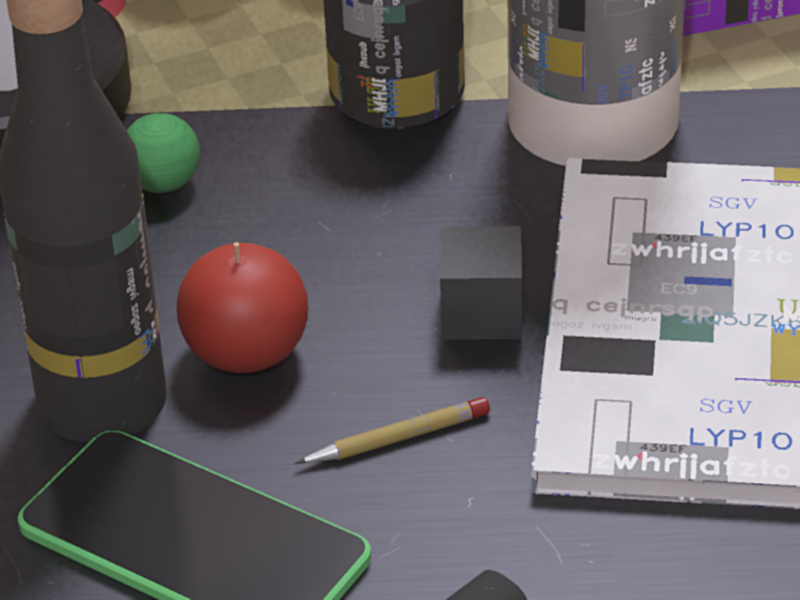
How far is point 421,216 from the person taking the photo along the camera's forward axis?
1314mm

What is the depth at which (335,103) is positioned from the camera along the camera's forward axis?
1.38 metres

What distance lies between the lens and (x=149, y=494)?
1161 millimetres

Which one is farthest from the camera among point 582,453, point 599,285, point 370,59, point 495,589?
point 370,59

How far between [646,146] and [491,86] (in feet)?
0.33

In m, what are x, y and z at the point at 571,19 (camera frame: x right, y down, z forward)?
(0.083, -0.135, 1.281)

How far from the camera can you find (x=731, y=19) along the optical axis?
1424 millimetres

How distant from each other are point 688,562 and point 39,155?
324 millimetres

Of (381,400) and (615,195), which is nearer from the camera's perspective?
(381,400)

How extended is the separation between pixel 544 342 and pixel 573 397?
5.6 cm

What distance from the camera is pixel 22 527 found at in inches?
45.29

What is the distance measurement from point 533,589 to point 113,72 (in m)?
0.39

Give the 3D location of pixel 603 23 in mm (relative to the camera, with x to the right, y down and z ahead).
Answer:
(98, -133, 1280)

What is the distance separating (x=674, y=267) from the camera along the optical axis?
4.120 feet

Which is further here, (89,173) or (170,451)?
(170,451)

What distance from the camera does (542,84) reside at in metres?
1.32

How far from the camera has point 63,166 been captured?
43.42 inches
